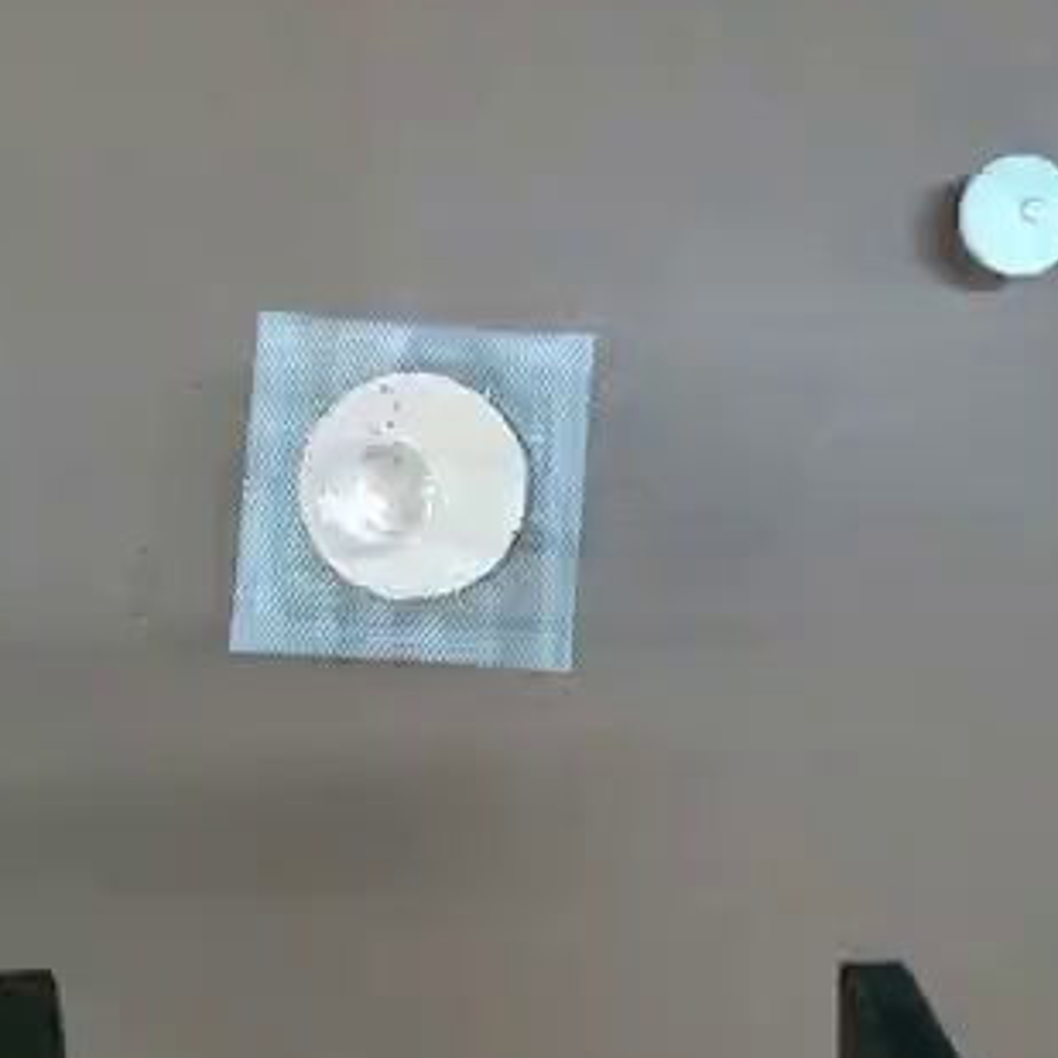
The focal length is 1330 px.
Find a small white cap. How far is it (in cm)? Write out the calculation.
Pixel: (1022, 203)
Edges: (1020, 155), (1020, 275)
Size in pixels = 275 - 155 = 120 px
Actual size ~ 5.2 cm
Depth = focal length * actual size / size in pixels = 1330 * 5.2 / 120 = 57.6 cm
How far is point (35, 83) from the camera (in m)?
0.610
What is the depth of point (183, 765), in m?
0.617
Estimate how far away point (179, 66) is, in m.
0.608
